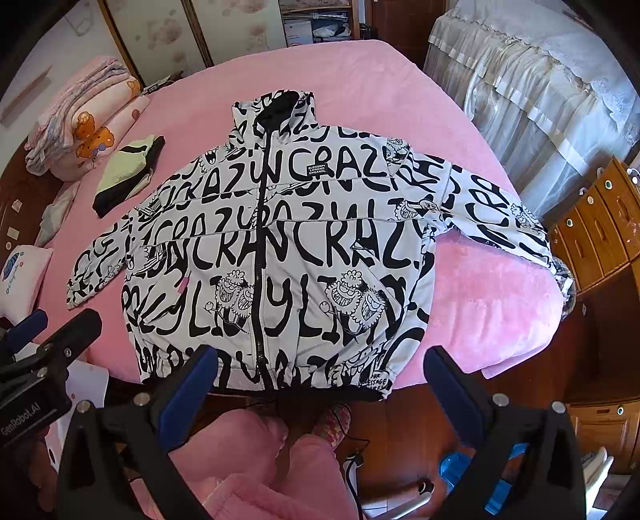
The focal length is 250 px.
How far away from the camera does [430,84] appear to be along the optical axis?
635 millimetres

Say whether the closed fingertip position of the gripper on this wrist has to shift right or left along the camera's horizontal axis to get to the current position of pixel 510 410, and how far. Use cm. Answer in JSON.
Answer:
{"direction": "right", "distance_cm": 6.1}

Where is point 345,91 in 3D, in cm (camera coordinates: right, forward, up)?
(8.2, 63.5, 59.6)

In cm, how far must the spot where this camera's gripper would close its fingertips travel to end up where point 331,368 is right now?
23.2

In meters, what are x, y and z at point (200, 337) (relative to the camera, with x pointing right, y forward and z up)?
(-0.204, 0.370, -0.107)

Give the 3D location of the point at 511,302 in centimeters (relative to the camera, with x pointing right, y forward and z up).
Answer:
(33.9, 33.6, -5.1)

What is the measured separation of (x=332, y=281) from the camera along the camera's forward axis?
37.7 cm

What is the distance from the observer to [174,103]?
859mm

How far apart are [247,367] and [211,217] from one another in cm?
30.9

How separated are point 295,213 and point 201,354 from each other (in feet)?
1.220

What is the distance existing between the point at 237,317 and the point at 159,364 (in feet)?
0.632

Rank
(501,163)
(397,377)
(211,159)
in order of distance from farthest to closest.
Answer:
1. (501,163)
2. (211,159)
3. (397,377)

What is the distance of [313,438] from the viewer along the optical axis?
24.57 inches

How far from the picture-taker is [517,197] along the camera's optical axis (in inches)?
16.95

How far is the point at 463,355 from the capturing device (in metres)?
0.336

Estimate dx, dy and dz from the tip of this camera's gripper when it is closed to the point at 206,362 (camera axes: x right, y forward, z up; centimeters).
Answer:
(-5.2, -3.4, -0.3)

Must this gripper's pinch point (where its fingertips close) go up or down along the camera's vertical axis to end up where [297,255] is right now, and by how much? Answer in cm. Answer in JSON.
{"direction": "up", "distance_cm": 6.7}

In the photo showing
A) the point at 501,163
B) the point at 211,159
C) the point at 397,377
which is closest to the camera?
the point at 397,377

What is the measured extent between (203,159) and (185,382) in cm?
63.1

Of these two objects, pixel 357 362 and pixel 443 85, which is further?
pixel 443 85

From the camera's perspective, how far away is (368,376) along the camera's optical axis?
332mm

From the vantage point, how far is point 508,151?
0.792 metres

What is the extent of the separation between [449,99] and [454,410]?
0.909 meters

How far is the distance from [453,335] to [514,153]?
103.6 centimetres

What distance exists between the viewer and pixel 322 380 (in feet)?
1.102

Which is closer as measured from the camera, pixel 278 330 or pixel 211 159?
pixel 278 330

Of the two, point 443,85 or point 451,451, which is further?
point 443,85
